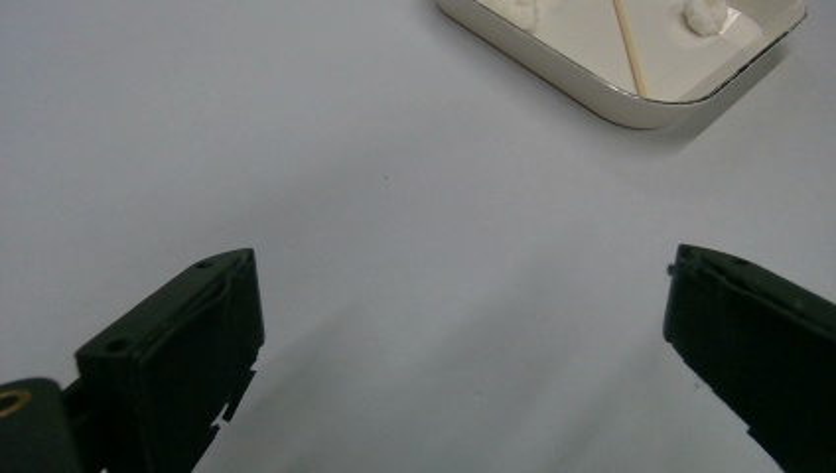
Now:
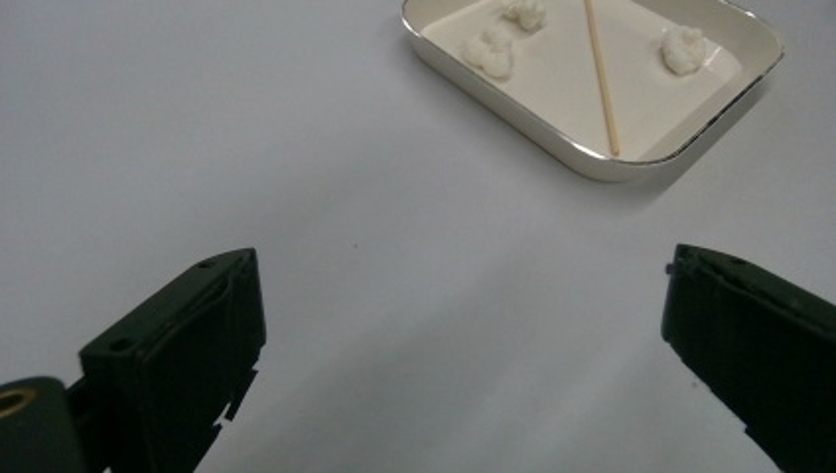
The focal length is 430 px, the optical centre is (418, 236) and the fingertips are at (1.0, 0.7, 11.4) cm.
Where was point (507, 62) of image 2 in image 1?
[533, 15]
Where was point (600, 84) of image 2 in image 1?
[624, 40]
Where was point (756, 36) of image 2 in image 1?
[774, 2]
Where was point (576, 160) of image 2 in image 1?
[606, 101]
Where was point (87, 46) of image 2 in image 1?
out of view
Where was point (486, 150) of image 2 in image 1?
[513, 96]
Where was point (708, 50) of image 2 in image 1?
[729, 12]
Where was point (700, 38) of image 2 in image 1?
[722, 2]
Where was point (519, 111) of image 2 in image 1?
[548, 53]
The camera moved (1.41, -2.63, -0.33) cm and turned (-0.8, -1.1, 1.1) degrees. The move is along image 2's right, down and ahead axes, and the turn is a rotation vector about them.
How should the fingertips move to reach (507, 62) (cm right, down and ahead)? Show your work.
In image 1: (533, 15)
Lens distortion: small
Without the rotation = (533, 15) rotated by (0.8, 1.1, -1.1) degrees = (538, 4)
Disparity in y = 4 - 62 = -58 px
Pixels from centre = 4 - 236 = -232 px
Depth = (focal length × move down - pixels from centre × move ahead) / disparity = (430 × (-2.63) - (-232) × (-0.33)) / (-58) = (-1130.9 - 76.56) / (-58) = -1207.46 / (-58) = 20.8 cm
Right of the camera ≈ 4.4 cm
Down from the camera ≈ -8.6 cm
From the fingertips = (right, down, depth) - fingertips = (4.4, -8.6, 20.8) - (1.0, 0.7, 11.4) = (3.4, -9.3, 9.4) cm
Between the fingers? no
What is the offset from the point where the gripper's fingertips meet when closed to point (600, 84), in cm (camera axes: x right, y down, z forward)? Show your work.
In image 1: (624, 40)
Lens distortion: small
Without the rotation = (624, 40) rotated by (0.8, 1.1, -1.1) degrees = (632, 27)
Disparity in y = 27 - 84 = -57 px
Pixels from centre = 27 - 236 = -209 px
Depth = (focal length × move down - pixels from centre × move ahead) / disparity = (430 × (-2.63) - (-209) × (-0.33)) / (-57) = (-1130.9 - 68.97) / (-57) = -1199.87 / (-57) = 21.1 cm
Right of the camera = (x - centre x) × depth / focal length = (600 - 418) × 21.1 / 430 = 8.9 cm
Down from the camera = (y - centre y) × depth / focal length = (84 - 236) × 21.1 / 430 = -7.5 cm
From the fingertips = (right, down, depth) - fingertips = (8.9, -7.5, 21.1) - (1.0, 0.7, 11.4) = (7.9, -8.2, 9.7) cm
Between the fingers? no
